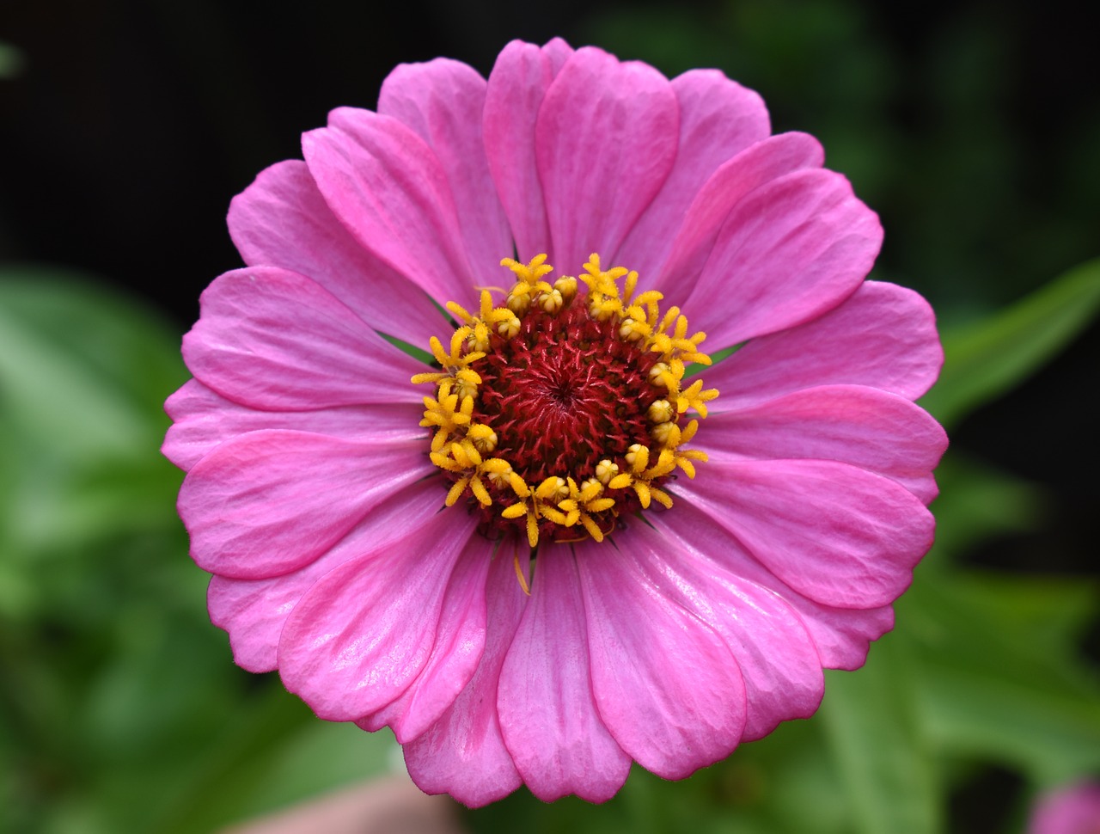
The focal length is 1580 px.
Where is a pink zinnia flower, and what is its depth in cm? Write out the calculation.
Location: (556, 426)
Edges: (171, 409), (941, 437)
Apparent span = √((941 − 171)² + (437 − 409)²) = 771 px
Actual span ≈ 6.5 cm
Distance from the camera = focal length × actual span ÷ apparent span = 1580 × 6.5 ÷ 771 = 13.3 cm
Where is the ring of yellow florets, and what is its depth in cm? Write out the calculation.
Location: (565, 401)
Edges: (446, 500), (686, 318)
Apparent span = √((686 − 446)² + (500 − 318)²) = 301 px
Actual span ≈ 2.7 cm
Distance from the camera = focal length × actual span ÷ apparent span = 1580 × 2.7 ÷ 301 = 14.2 cm
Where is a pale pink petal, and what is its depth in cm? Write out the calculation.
Location: (473, 713)
Edges: (455, 797), (523, 553)
Apparent span = √((523 − 455)² + (797 − 553)²) = 253 px
Actual span ≈ 2.0 cm
Distance from the camera = focal length × actual span ÷ apparent span = 1580 × 2.0 ÷ 253 = 12.5 cm
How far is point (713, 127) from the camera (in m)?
0.136
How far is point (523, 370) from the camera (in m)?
0.141
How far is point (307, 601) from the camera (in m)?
0.123
